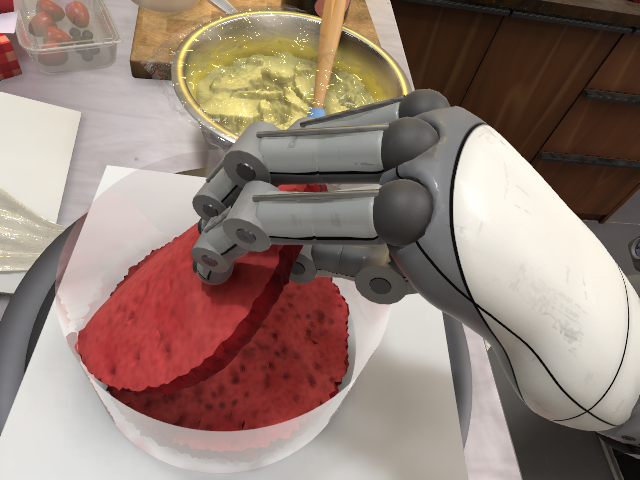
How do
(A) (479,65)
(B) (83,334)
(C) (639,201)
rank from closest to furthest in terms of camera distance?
(B) (83,334) < (A) (479,65) < (C) (639,201)

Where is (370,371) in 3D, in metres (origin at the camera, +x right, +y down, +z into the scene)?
(0.031, 0.082, 0.299)

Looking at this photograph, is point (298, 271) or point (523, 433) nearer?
point (298, 271)

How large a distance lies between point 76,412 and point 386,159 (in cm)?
22.3

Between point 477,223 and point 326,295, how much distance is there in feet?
0.63

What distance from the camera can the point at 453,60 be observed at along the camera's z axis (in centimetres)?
125.7

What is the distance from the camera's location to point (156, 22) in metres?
0.66

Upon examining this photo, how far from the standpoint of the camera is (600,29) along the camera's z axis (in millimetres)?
1183

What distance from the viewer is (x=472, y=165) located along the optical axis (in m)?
0.13

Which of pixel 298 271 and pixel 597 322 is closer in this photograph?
pixel 597 322

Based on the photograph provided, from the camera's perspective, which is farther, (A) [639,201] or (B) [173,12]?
(A) [639,201]

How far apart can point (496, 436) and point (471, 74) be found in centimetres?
109.5

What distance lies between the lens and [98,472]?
242 millimetres

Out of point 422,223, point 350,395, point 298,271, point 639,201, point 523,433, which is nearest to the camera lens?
point 422,223

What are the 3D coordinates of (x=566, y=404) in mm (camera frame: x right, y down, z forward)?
(73, 49, 143)

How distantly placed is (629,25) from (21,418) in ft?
4.73

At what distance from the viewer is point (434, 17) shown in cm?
115.9

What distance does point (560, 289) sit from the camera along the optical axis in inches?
5.31

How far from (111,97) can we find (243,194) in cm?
53.3

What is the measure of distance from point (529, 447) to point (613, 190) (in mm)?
1104

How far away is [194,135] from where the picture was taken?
586mm

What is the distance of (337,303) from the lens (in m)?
0.31

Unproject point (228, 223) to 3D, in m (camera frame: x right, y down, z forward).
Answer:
(-0.028, -0.005, 0.149)
